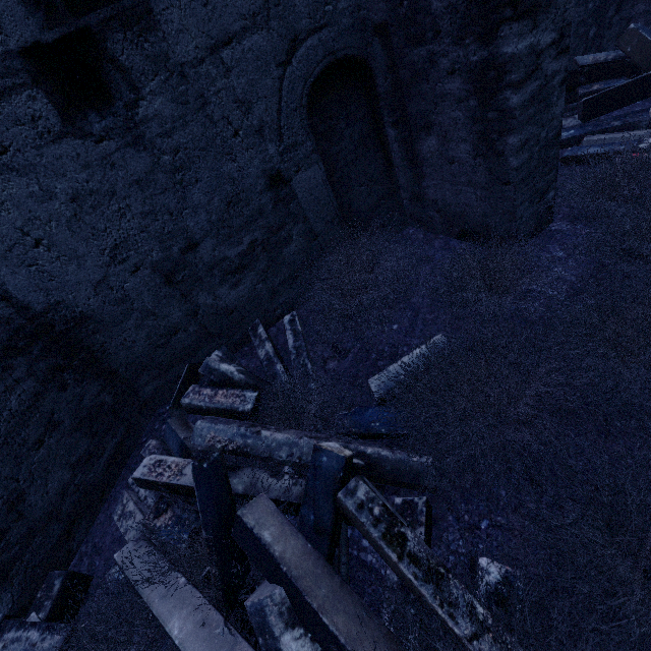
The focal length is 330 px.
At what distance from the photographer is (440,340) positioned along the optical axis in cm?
256

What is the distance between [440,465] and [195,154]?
297 centimetres

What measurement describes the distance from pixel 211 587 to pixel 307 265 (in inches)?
115

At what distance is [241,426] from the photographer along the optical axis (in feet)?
7.64

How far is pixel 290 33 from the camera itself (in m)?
2.72

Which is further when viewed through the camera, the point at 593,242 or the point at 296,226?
the point at 296,226

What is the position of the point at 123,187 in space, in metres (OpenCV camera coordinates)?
(-1.61, -1.10, 2.59)

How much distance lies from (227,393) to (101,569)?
1.56 metres

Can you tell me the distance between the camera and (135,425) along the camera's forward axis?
3.30 m

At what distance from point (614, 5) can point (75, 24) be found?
6.54 m

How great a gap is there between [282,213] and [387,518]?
283 centimetres

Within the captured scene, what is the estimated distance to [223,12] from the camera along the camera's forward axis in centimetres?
246

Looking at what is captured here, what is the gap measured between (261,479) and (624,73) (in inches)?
250

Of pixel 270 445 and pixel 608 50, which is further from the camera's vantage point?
pixel 608 50

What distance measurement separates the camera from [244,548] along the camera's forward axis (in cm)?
167

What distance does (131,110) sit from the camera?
7.96 ft

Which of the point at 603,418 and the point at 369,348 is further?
the point at 369,348

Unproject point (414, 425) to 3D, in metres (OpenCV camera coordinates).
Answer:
(0.54, 0.61, 1.98)

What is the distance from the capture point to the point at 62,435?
8.89 ft

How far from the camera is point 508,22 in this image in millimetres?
2068

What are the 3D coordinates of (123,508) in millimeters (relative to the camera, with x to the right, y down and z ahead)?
(-1604, 1451, 2586)

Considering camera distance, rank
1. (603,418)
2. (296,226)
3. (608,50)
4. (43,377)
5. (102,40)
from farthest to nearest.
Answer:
(608,50) → (296,226) → (43,377) → (102,40) → (603,418)

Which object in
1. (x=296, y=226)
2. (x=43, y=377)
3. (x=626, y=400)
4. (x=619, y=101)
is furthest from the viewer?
(x=619, y=101)
